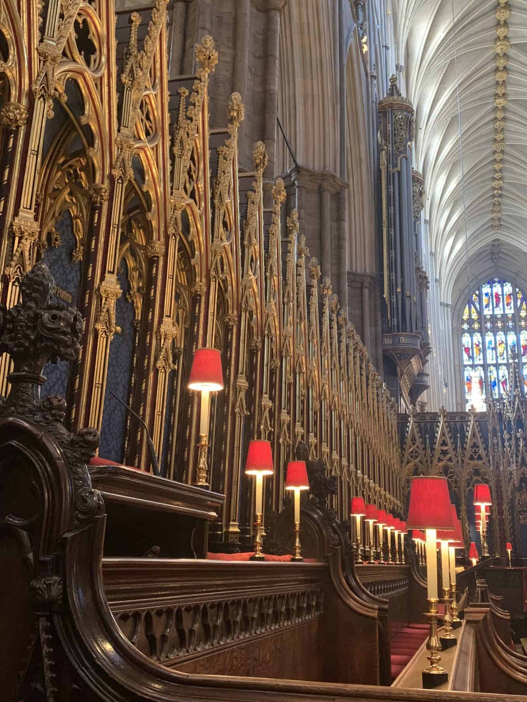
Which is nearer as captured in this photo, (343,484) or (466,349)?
(343,484)

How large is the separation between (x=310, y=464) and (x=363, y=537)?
19.2 ft

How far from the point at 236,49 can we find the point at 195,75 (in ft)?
8.21

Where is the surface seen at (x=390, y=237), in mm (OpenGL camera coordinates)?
(3041, 2731, -18138)

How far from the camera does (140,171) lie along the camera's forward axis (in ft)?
17.0

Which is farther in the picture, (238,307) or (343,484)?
(343,484)

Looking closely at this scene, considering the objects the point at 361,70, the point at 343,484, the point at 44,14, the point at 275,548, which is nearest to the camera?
the point at 44,14

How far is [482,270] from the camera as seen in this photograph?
48257mm

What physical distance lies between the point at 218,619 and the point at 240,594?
182mm

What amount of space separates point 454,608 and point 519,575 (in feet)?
31.7

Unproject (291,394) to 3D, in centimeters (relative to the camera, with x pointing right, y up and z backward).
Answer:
(30, -47, -828)

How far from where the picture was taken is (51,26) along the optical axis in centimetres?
397

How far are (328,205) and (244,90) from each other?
5.25 m

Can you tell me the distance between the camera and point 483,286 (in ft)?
159

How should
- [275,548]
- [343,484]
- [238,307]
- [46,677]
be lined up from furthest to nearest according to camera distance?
[343,484] > [238,307] > [275,548] > [46,677]

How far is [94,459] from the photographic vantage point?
278 centimetres

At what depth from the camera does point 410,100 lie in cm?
2879

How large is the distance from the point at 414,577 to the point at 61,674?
8.52 m

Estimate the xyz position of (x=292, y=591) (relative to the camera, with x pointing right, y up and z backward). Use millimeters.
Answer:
(124, -1011, -3236)

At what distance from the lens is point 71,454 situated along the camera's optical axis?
1.53 meters

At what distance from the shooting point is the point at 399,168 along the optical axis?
19.8 m

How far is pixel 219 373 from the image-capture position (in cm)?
432

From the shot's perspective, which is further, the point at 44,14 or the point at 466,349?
the point at 466,349
